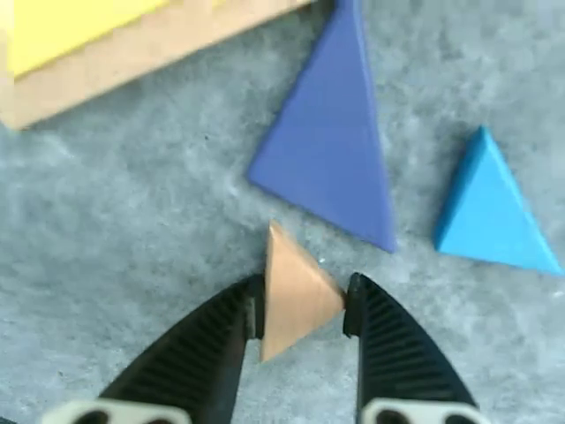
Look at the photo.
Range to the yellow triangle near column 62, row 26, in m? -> 0.081 meters
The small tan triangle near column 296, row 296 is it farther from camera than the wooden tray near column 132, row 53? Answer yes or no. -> yes
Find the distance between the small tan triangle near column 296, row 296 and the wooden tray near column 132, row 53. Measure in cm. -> 7.3 centimeters
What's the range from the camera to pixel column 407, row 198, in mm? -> 108 millimeters
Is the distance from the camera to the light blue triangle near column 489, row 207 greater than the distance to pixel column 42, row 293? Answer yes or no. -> no
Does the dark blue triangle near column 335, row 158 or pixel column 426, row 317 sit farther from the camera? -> pixel column 426, row 317
